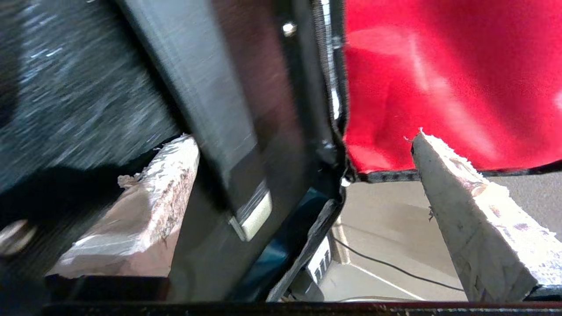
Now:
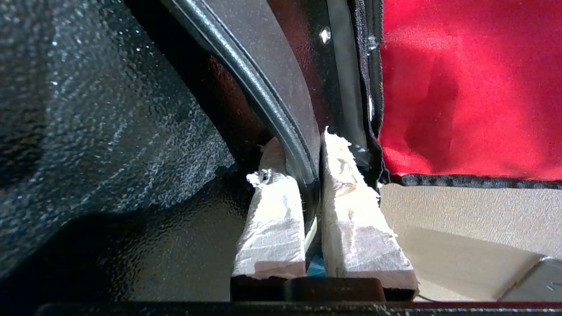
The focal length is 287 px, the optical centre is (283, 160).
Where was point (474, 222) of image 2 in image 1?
hidden
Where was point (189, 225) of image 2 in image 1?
hidden
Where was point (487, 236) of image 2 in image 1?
hidden
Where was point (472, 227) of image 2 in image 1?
hidden
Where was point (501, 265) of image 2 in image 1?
hidden
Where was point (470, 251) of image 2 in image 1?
hidden
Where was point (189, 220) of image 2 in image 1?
hidden
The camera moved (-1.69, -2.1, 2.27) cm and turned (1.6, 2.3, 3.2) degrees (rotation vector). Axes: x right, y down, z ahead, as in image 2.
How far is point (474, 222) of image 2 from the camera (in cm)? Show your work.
Match in image 1: hidden, so can't triangulate
Depth by eye ≈ 34.2 cm
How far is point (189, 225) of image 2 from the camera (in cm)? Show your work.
Match in image 1: hidden, so can't triangulate
Depth by eye ≈ 11.2 cm
